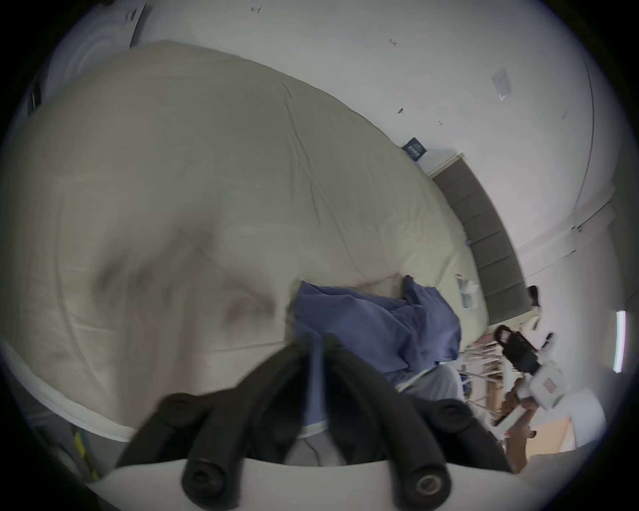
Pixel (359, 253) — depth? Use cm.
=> 28.9 centimeters
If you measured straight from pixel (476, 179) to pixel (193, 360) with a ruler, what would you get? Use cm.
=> 150.6 centimeters
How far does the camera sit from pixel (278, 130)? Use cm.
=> 30.1 centimeters
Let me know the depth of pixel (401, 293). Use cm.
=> 31.8 centimeters
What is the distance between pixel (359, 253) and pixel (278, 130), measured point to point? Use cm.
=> 27.2 centimeters
